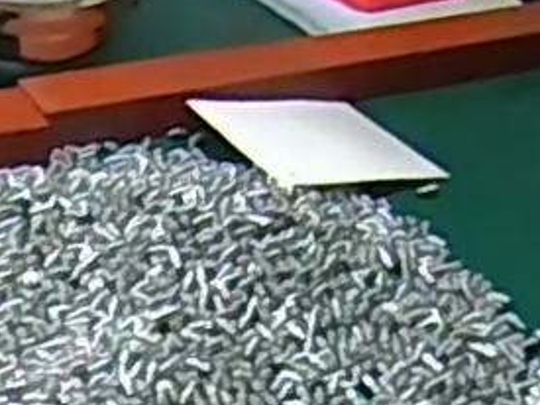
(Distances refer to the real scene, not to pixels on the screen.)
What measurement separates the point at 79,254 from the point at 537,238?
28.6 centimetres

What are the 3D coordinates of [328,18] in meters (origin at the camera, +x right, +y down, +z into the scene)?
(0.035, -0.110, 0.718)

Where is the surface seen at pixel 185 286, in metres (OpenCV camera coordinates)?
(-0.034, 0.034, 0.477)

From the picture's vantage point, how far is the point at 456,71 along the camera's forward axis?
0.728 m

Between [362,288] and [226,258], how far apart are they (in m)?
0.058

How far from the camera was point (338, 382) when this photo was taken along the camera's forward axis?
1.478 feet

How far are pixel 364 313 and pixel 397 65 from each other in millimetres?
256

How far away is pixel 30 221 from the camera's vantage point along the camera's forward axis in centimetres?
49.9

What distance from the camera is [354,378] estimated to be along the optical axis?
454 millimetres

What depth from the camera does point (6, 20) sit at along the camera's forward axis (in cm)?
60.5

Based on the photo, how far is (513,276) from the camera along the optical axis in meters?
0.659

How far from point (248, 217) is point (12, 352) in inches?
4.66

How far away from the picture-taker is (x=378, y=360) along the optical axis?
46.2 cm

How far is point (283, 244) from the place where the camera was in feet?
1.626

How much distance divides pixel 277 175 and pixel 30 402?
18.1 centimetres

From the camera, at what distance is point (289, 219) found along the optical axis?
0.506 metres

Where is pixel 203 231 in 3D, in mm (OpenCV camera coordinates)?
(-28, 12, 496)
